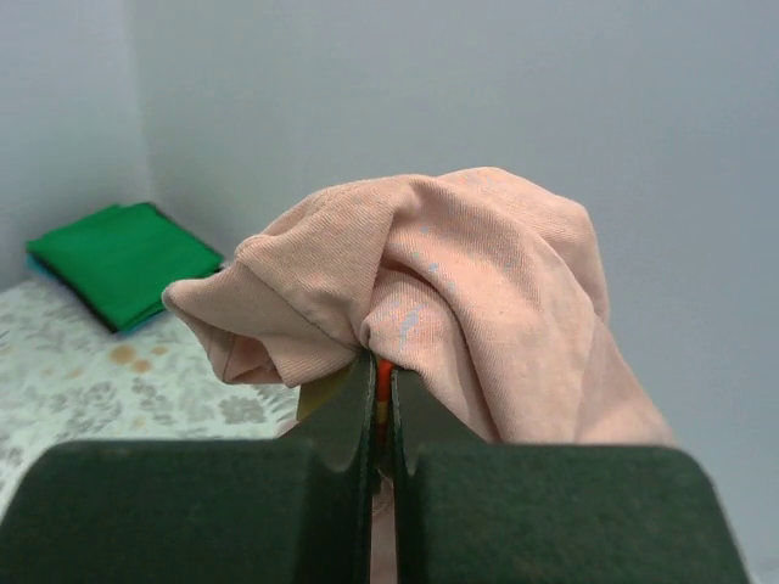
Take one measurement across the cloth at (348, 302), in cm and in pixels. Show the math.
True size ≈ 14.9 cm
Edges: (164, 299), (607, 307)
Size in pixels = √((607 − 164)² + (307 − 299)²) = 443 px
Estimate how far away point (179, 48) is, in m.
0.758
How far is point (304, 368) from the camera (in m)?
0.140
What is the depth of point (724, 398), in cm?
52.1
